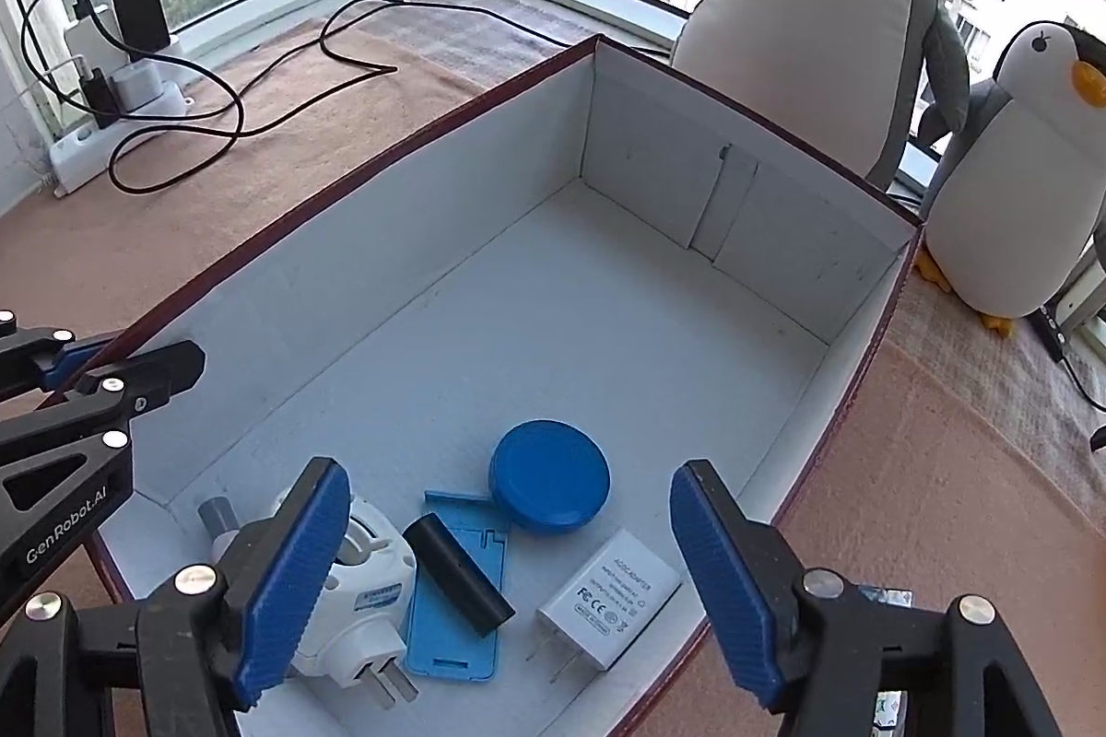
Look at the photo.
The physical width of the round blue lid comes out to 0.050 meters.
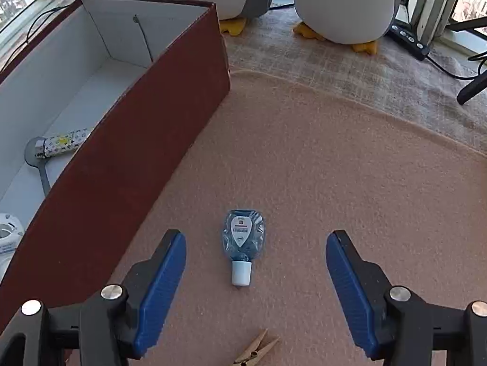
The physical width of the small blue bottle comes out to 0.028 meters.
